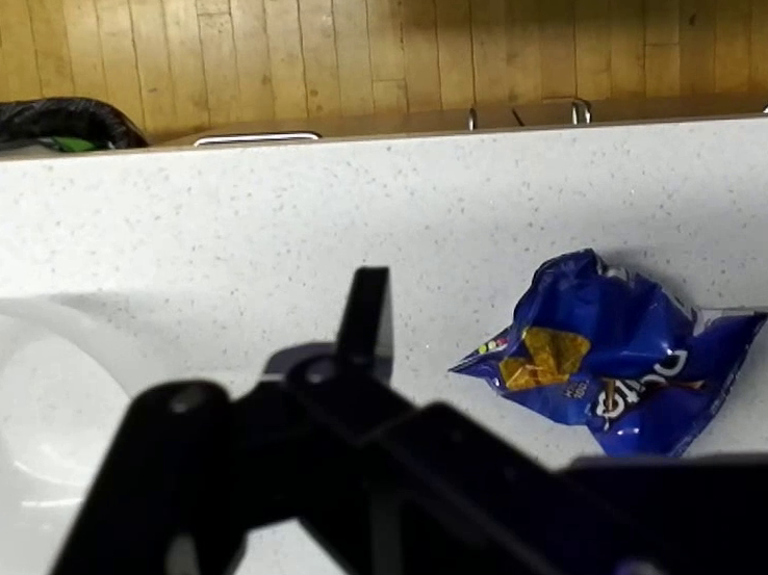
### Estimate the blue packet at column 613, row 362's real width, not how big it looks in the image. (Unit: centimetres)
13 centimetres.

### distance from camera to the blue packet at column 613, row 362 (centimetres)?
43 centimetres.

